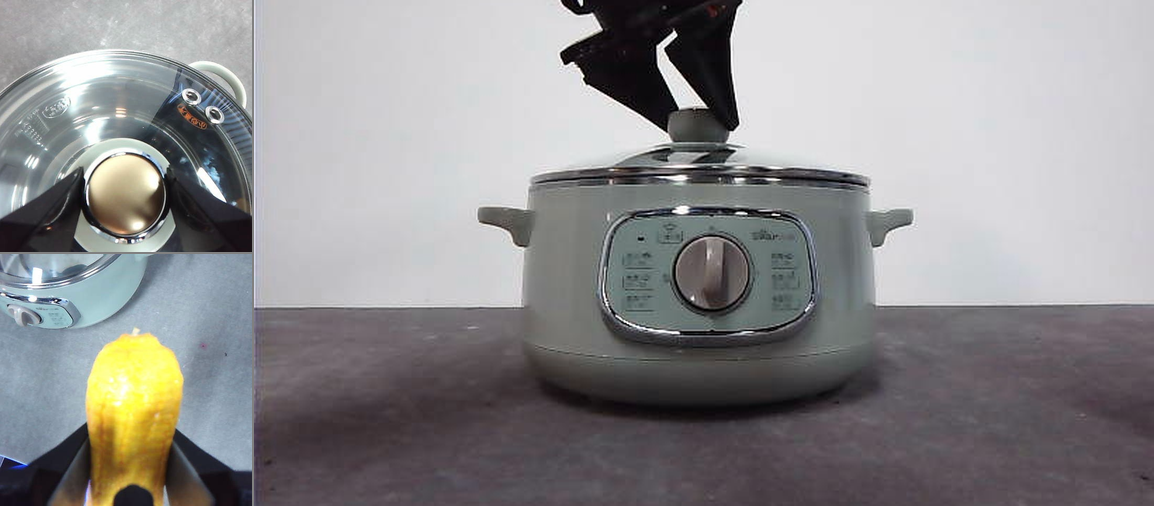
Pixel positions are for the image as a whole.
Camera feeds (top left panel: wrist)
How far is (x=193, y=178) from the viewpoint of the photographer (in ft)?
0.755

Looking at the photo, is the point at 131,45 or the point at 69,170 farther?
the point at 131,45

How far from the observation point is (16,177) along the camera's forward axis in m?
0.200

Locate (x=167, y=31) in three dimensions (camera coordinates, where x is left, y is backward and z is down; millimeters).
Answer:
(-68, -391, -154)

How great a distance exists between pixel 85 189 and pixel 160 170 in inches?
1.56

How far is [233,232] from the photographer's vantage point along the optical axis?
0.251 feet

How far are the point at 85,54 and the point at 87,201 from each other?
0.122 meters

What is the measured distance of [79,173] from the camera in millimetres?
127

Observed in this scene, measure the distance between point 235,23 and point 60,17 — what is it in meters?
0.293

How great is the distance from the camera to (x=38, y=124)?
7.95 inches

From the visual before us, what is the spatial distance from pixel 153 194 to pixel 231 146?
0.369ft

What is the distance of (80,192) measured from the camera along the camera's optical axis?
0.404 ft

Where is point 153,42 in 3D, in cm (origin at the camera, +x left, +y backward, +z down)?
(-4.4, -38.2, -13.3)

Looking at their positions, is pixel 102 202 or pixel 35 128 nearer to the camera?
pixel 102 202

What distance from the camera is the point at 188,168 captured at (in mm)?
230

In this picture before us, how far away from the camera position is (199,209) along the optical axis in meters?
0.098

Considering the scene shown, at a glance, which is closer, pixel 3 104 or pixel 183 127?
pixel 3 104
